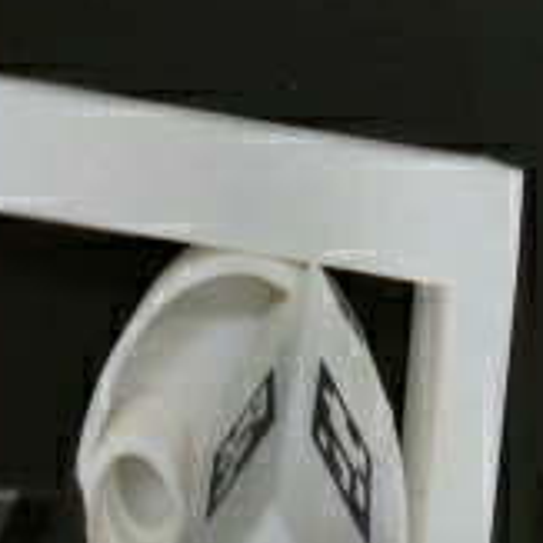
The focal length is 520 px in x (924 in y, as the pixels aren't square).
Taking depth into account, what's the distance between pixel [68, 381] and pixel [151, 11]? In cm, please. That's roughly 7.7 centimeters.
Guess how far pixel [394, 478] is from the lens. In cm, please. Maybe 15.0 centimeters.
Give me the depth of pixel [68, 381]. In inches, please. Close to 7.2 inches.
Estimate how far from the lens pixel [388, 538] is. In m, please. About 0.123 meters.
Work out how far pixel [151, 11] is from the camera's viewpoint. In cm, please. 17.0 centimeters or so.
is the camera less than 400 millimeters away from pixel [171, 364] yes
